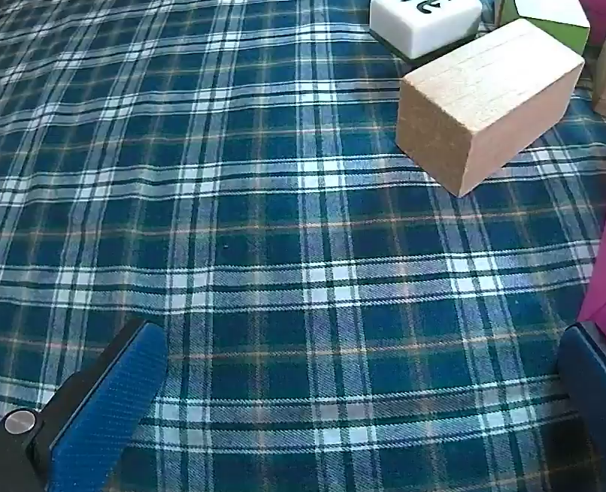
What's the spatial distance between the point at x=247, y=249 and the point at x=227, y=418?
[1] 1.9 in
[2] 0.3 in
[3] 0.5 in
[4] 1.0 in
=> [1] 1.9 in
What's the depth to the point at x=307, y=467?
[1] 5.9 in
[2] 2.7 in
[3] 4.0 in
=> [3] 4.0 in
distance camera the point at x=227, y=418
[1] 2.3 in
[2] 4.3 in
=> [2] 4.3 in
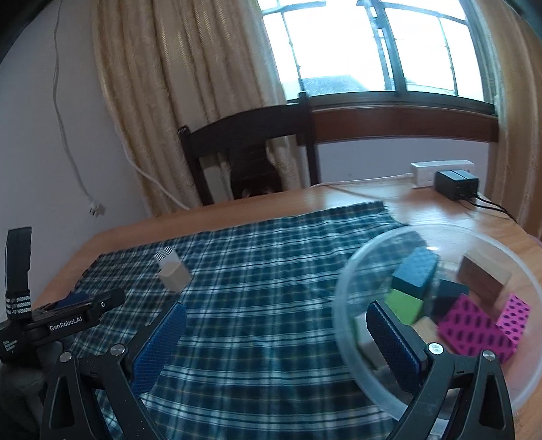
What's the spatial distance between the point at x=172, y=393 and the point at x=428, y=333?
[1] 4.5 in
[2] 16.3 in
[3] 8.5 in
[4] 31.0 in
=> [3] 8.5 in
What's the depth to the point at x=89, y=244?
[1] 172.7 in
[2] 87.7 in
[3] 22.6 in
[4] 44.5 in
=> [3] 22.6 in
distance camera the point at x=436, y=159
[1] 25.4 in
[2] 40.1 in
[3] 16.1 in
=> [1] 25.4 in
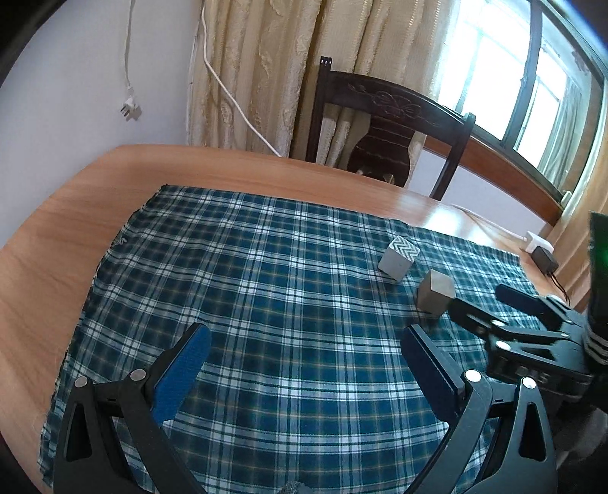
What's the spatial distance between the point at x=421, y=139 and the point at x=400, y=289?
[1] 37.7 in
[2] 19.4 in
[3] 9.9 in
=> [2] 19.4 in
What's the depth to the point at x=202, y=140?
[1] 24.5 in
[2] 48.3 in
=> [1] 24.5 in
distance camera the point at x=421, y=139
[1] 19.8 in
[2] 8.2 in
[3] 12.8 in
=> [1] 19.8 in
